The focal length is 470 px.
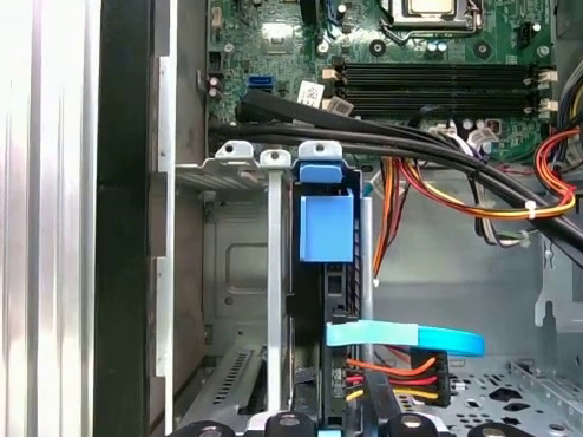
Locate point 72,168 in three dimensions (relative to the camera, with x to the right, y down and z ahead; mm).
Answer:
(-162, -37, 350)

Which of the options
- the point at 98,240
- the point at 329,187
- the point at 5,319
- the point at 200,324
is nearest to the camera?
the point at 98,240

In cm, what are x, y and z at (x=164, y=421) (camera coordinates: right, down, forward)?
(-4.8, 7.7, 18.0)

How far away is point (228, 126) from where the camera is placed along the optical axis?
0.974 ft

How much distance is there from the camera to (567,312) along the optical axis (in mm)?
276

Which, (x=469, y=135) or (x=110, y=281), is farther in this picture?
(x=469, y=135)

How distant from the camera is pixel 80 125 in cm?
35.1

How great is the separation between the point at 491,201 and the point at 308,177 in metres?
0.142

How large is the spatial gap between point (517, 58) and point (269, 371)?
27.7 centimetres

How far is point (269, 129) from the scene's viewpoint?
0.869 ft

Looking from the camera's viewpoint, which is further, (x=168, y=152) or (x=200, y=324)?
(x=200, y=324)

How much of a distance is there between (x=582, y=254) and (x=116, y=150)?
225 mm

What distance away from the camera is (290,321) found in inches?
7.54

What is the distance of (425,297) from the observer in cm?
33.7

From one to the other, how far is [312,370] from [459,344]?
5.9 centimetres

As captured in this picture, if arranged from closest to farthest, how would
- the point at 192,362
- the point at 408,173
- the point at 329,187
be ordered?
the point at 329,187 < the point at 408,173 < the point at 192,362

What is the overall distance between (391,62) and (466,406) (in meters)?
0.230

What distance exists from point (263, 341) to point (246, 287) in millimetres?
41

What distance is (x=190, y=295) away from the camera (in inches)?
11.75

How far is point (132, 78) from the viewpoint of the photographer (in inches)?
6.76

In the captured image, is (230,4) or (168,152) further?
(230,4)

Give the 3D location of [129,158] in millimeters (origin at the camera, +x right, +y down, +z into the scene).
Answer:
(-59, -22, 171)

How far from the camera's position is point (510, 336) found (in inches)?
13.16
